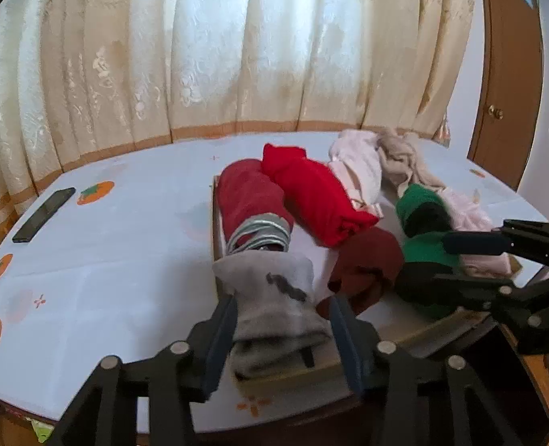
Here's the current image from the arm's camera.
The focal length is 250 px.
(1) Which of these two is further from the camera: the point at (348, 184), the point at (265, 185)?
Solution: point at (348, 184)
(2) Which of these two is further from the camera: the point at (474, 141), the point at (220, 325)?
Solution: point at (474, 141)
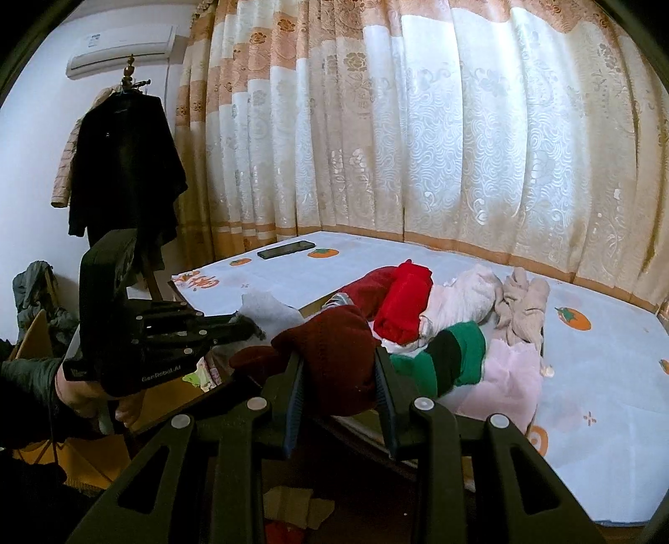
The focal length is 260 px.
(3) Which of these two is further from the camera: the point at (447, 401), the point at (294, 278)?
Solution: point at (294, 278)
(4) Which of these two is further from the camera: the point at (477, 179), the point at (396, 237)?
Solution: point at (396, 237)
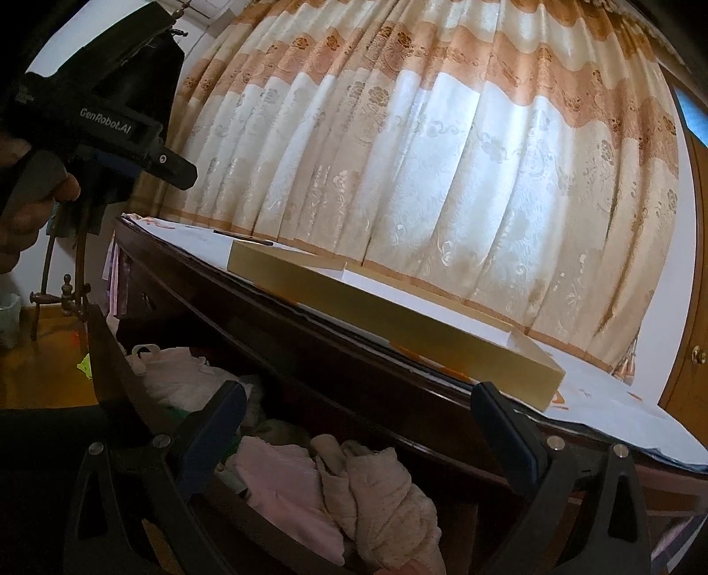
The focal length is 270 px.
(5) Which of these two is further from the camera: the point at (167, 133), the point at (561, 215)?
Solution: point at (167, 133)
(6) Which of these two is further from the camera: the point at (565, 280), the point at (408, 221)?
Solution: point at (408, 221)
